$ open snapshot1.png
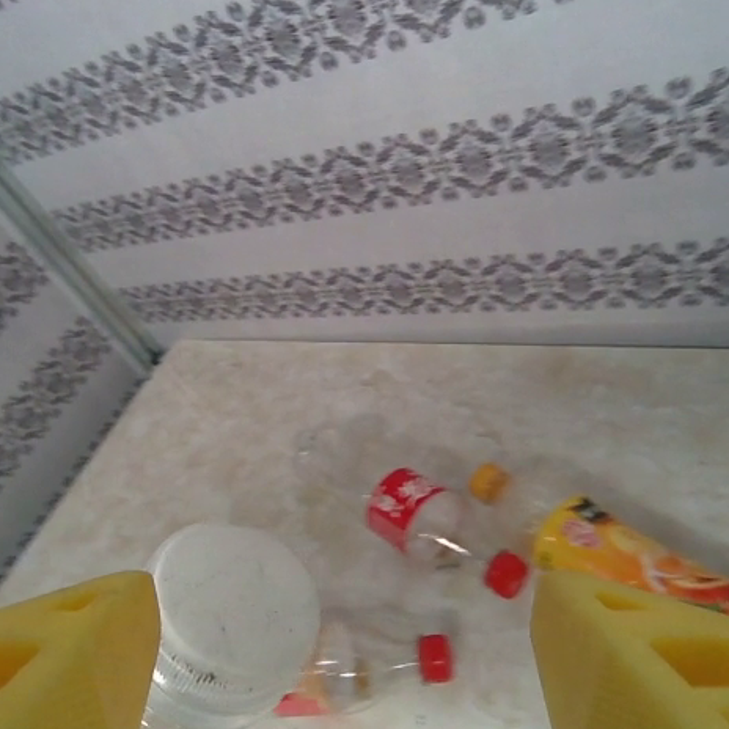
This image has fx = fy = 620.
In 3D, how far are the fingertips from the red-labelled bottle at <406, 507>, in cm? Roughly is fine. About 39 centimetres.
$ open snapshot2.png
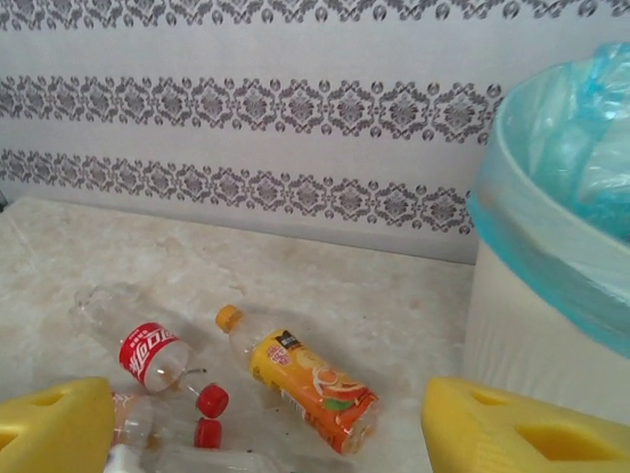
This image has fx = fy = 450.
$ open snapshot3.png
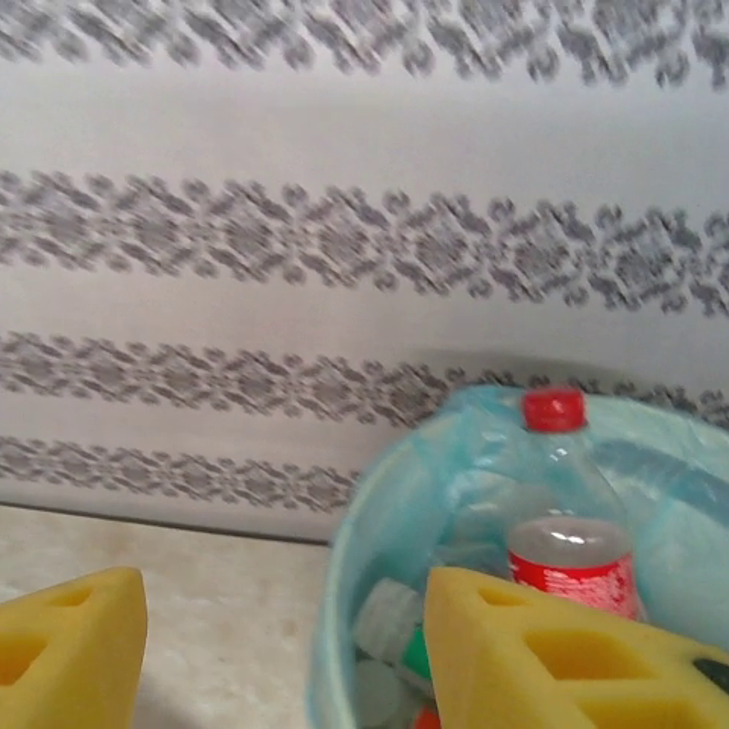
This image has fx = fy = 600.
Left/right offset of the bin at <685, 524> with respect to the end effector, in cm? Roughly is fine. Maybe 23 centimetres to the right.
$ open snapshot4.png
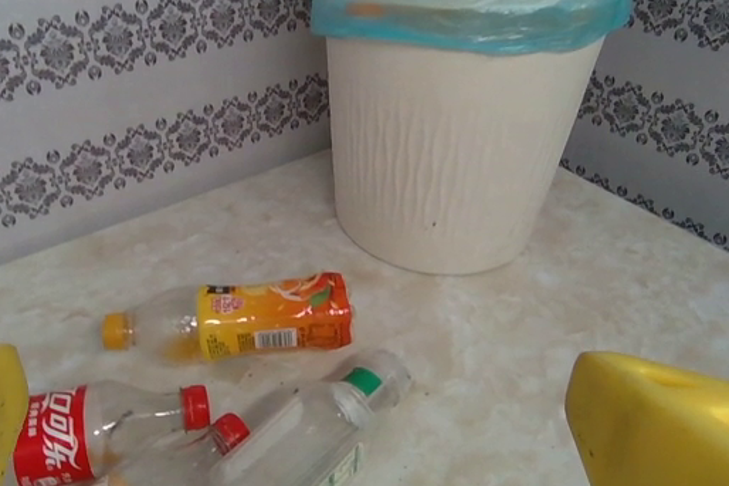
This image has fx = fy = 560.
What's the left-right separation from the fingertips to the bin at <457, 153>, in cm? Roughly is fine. 13 centimetres to the right, more or less.
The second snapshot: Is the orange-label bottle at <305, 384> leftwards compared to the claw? No
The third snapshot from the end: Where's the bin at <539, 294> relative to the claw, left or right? From what I can see, right.
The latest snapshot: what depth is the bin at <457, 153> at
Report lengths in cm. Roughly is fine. Its depth is about 46 centimetres.
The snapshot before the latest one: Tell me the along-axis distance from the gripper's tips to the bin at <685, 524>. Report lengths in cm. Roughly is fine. I'd say 20 centimetres.
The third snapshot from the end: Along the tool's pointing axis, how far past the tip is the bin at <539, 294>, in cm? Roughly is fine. 13 centimetres more.
